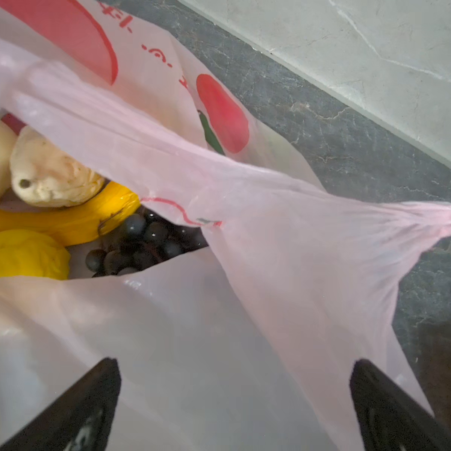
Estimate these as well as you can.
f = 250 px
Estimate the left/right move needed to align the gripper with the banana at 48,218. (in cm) From here, 14.8 cm to the left.
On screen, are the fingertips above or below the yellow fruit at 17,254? In the image, the fingertips are below the yellow fruit at 17,254.
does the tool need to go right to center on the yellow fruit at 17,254 no
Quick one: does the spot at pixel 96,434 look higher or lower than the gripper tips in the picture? In the picture, the spot at pixel 96,434 appears lower than the gripper tips.
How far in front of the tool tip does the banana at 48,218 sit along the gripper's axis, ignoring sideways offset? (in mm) That'd be 123 mm.
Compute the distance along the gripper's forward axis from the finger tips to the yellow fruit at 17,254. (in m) Looks like 0.091 m.
